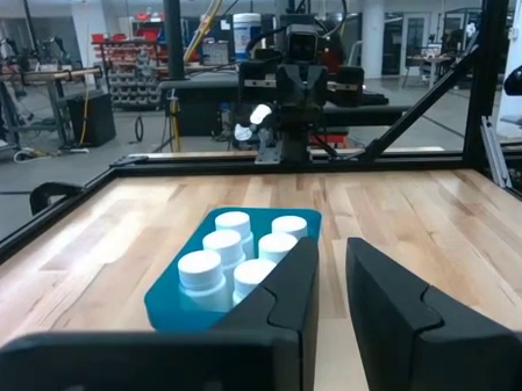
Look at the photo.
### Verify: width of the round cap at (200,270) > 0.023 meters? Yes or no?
Yes

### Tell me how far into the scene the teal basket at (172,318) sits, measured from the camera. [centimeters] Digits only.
30.3

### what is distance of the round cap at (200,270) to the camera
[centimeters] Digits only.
31.1

